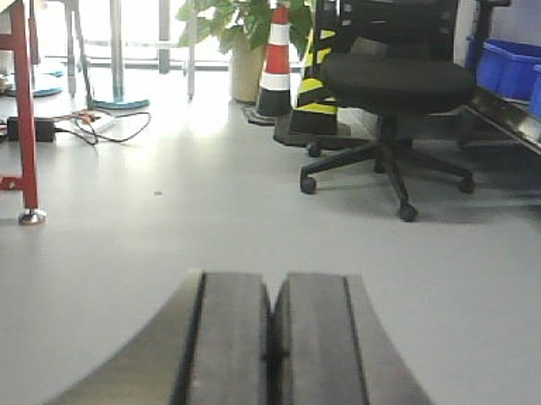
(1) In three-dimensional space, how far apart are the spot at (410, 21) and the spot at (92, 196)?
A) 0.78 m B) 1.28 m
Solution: B
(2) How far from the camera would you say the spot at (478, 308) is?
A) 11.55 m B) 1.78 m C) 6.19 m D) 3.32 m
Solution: B
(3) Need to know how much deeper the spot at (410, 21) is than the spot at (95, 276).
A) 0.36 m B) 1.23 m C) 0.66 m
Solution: C
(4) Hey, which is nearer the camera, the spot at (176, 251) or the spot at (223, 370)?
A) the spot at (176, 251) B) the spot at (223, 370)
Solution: B
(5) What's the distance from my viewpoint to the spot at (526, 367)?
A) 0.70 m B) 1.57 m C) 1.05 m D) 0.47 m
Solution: B
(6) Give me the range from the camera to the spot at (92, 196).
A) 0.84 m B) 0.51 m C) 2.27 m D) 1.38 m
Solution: C
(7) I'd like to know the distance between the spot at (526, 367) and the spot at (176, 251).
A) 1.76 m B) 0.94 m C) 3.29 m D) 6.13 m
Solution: B
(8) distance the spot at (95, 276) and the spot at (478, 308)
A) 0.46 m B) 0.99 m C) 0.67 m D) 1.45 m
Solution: B
